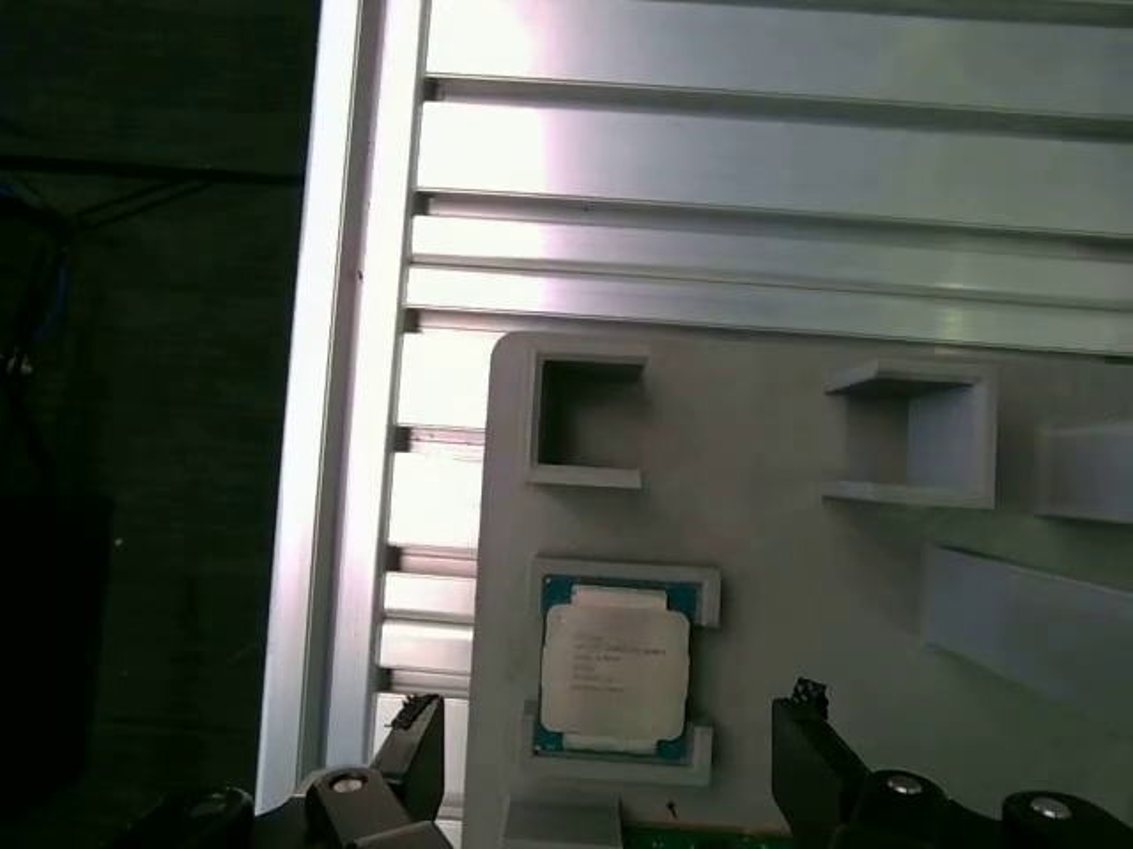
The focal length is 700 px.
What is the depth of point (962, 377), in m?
0.186
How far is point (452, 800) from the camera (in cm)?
22.5
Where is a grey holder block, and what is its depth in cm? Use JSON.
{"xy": [917, 416], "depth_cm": 21.5}
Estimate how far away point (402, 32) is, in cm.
23.8
